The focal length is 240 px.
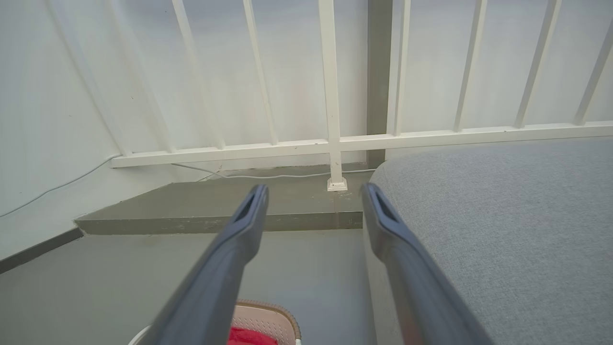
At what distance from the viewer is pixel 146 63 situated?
85.7cm

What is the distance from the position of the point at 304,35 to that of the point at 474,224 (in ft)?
2.726

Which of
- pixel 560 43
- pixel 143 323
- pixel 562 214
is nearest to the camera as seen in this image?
pixel 562 214

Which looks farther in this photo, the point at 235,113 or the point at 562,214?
the point at 235,113

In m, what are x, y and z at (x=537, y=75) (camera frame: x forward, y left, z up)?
(0.626, -0.649, 0.272)

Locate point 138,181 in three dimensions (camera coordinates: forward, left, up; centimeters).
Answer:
(97.5, 70.8, -4.1)

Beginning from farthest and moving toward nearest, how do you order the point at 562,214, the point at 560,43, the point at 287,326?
the point at 560,43 → the point at 287,326 → the point at 562,214

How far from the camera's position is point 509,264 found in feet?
0.758

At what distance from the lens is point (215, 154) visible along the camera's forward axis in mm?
832

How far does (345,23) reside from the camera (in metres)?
0.825

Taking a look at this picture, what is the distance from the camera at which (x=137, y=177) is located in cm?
96.7

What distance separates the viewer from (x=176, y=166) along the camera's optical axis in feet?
3.410

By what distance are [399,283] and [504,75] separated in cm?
109.5

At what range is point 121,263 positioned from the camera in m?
0.762

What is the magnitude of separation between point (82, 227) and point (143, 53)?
2.353 ft

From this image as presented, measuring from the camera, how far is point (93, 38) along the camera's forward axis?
72.7 centimetres

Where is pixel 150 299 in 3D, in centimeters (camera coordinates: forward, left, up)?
(63.7, 43.4, -35.6)

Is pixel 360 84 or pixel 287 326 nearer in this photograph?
pixel 287 326

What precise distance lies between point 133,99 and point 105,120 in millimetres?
123

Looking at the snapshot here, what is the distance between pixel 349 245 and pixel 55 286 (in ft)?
3.098

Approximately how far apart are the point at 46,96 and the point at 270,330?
978 millimetres

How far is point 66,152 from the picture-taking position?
0.786 metres

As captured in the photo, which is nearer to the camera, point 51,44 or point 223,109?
point 51,44
